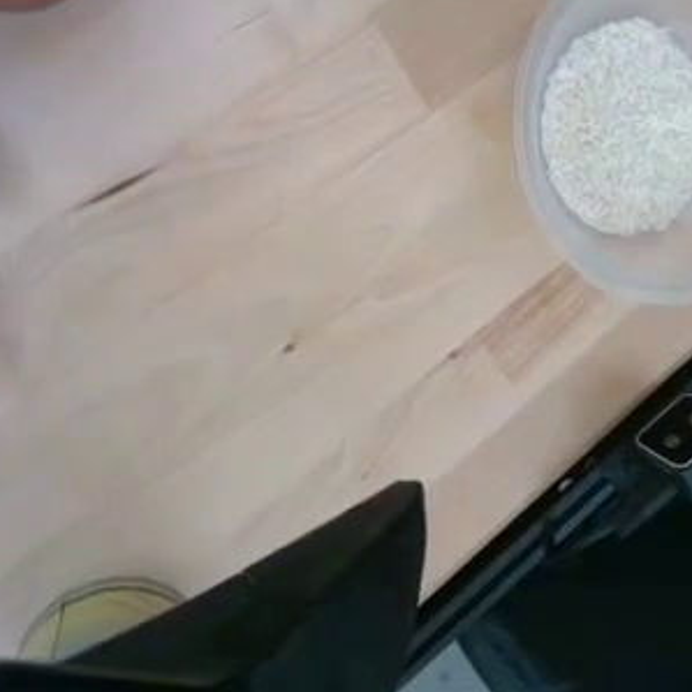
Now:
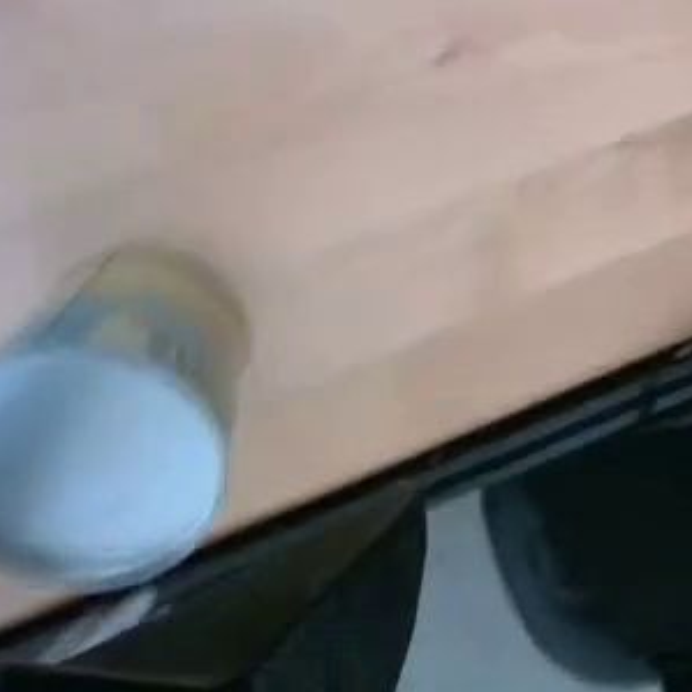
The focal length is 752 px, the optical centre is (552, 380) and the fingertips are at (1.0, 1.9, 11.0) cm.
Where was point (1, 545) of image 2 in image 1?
out of view
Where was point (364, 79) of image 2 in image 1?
[228, 390]
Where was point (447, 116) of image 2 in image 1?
[306, 389]
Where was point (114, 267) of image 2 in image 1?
[69, 608]
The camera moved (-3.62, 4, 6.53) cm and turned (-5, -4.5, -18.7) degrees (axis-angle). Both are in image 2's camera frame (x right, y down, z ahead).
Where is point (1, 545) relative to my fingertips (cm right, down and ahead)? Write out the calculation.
In image 1: out of view, so can't triangulate
Depth: about 19.2 cm
Right of the camera: about -14.3 cm
Down from the camera: about 4.3 cm
Offset = (right, down, depth) - fingertips = (-14.3, 4.3, 19.2) - (1.0, 1.9, 11.0) = (-15.3, 2.4, 8.2) cm
Is that point where the fingertips would close? no
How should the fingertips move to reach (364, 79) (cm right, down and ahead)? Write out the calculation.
In image 1: (228, 390)
Lens distortion: small
Without the rotation = (228, 390) rotated by (5, 4.5, 18.7) degrees = (316, 233)
Shift in y = 233 - 79 = 154 px
Pixels from centre = 233 - 380 = -147 px
Depth = (focal length * move down - pixels from centre * move ahead) / shift = (752 * 4 - (-147) * 6.53) / 154 = (3008 - (-959.91)) / 154 = 3967.91 / 154 = 25.8 cm
Right of the camera = (x - centre x) * depth / focal length = (364 - 552) * 25.8 / 752 = -6.5 cm
Down from the camera = (y - centre y) * depth / focal length = (79 - 380) * 25.8 / 752 = -10.3 cm
Offset = (right, down, depth) - fingertips = (-6.5, -10.3, 25.8) - (1.0, 1.9, 11.0) = (-7.5, -12.2, 14.8) cm
Is that point where the fingertips would close? no
